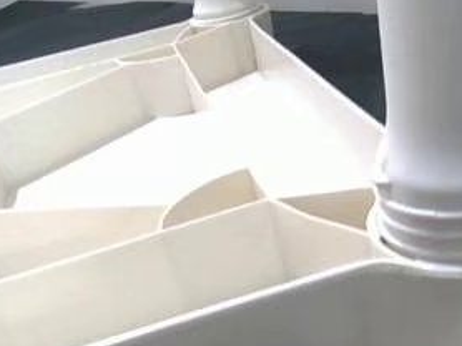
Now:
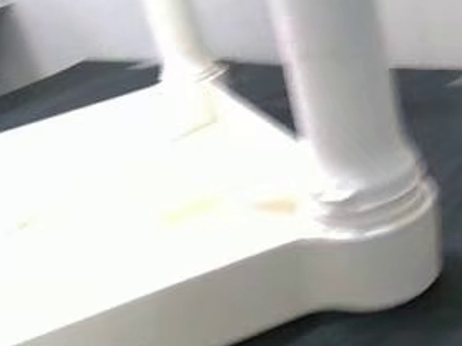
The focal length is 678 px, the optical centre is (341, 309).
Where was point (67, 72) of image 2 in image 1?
[2, 12]
